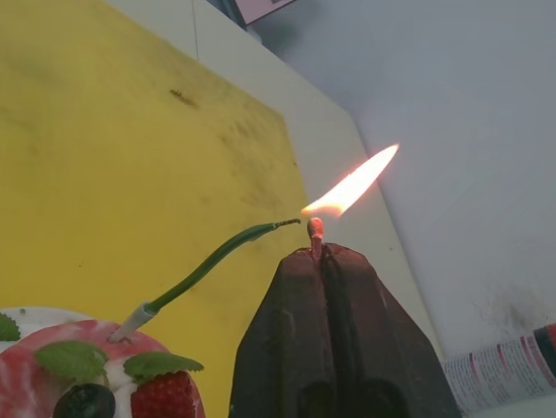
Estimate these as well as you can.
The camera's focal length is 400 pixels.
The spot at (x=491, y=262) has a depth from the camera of fifty-six centimetres.
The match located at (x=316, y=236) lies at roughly ten centimetres from the camera.
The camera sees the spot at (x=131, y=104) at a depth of thirty-two centimetres.
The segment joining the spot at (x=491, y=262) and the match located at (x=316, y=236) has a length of fifty-five centimetres.
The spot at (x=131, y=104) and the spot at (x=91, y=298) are seventeen centimetres apart.
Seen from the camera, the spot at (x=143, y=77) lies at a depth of thirty-five centimetres.
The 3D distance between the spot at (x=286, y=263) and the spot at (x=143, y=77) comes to thirty-two centimetres.
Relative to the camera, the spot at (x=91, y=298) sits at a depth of twenty-one centimetres.
